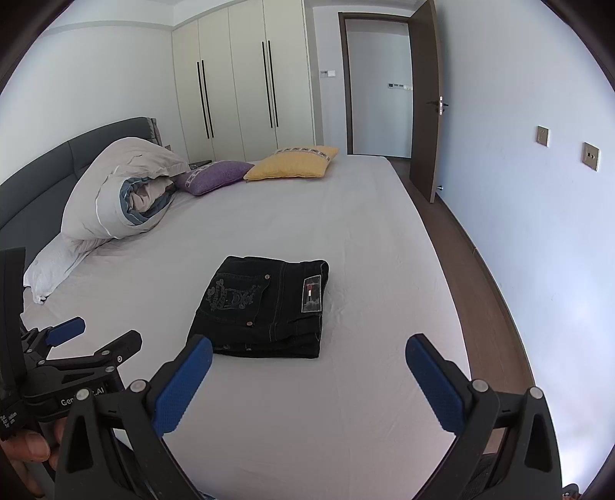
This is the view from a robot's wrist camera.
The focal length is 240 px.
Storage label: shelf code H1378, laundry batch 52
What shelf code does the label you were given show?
The shelf code is H1378.
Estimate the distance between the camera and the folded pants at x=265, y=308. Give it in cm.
43 cm
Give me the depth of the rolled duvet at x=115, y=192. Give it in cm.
68 cm
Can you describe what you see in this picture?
A bedroom with a large bed holding a folded dark garment, bunched-up bedding and two cushions, with pale wardrobes and an open door behind it and gripper parts in the foreground.
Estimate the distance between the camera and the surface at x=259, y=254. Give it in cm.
64 cm
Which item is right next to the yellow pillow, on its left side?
A purple pillow is next to it on the left.
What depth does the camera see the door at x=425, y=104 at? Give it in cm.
176 cm
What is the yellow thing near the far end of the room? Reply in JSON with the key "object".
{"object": "pillow"}
